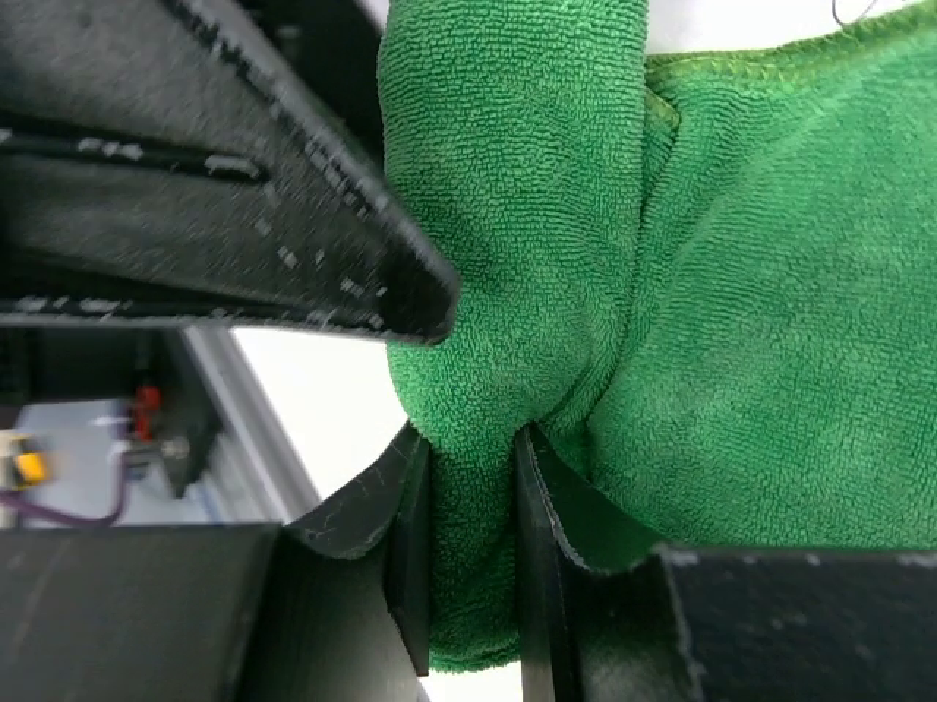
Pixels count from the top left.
### The green towel at (691, 240), left of the hand or right of it?
Right

### remaining fingertip advance to the green towel at (691, 240), in mm?
19 millimetres

